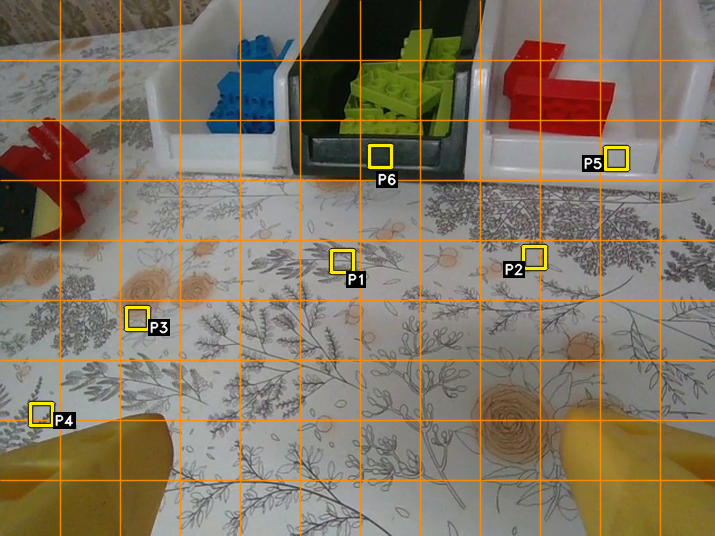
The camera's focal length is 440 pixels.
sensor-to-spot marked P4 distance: 27 cm
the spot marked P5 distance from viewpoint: 25 cm
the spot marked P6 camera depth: 29 cm
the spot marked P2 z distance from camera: 27 cm
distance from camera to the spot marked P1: 29 cm
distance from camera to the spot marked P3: 30 cm
